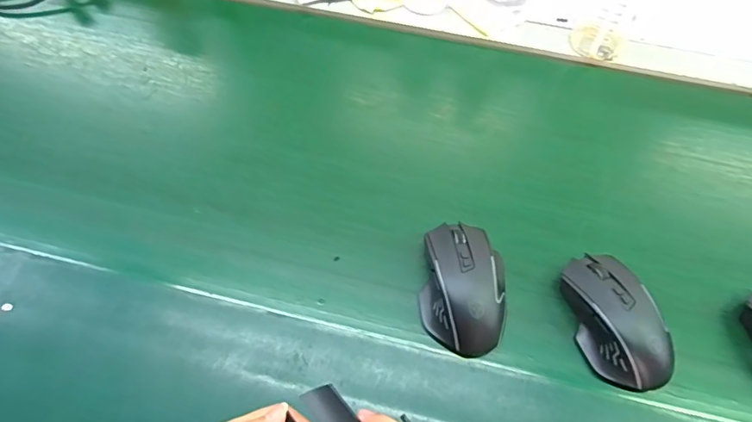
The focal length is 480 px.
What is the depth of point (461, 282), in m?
0.407
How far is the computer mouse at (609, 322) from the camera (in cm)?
41.2
